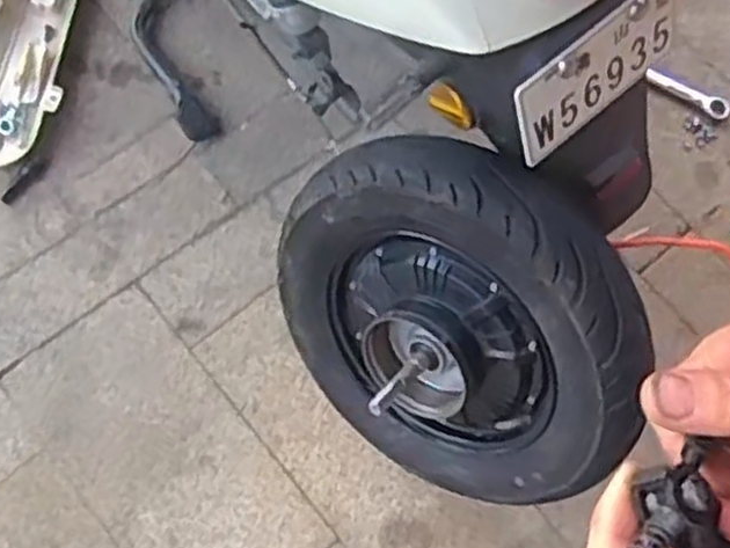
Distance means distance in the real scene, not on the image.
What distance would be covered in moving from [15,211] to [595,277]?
735mm

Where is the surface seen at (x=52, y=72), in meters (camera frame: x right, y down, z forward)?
(-0.402, -0.259, 1.149)

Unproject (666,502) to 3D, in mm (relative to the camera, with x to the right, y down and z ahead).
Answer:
(99, 75, 293)

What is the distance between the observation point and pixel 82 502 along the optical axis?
1.022 m

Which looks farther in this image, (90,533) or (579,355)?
(90,533)

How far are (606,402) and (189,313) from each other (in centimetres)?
53.5

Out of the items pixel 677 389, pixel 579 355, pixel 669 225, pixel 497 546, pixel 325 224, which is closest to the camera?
pixel 677 389

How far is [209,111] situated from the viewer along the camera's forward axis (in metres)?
1.152

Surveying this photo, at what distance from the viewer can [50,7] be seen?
1.179 meters

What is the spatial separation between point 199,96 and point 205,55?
5.8cm

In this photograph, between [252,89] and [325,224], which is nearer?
[325,224]

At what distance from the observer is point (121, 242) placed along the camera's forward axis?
43.78 inches

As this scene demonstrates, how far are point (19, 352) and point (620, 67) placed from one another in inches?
29.81

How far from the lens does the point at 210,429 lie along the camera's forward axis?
1.051m

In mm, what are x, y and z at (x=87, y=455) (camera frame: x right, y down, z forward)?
(-322, 211, 1039)

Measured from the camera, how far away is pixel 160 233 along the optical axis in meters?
1.118

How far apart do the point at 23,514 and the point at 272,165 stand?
50.8cm

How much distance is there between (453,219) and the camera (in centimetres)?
76.3

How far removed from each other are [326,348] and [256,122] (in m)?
0.349

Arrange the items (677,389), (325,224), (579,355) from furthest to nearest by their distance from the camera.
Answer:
1. (325,224)
2. (579,355)
3. (677,389)

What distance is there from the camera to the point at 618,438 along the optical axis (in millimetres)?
779

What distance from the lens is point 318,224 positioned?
874mm
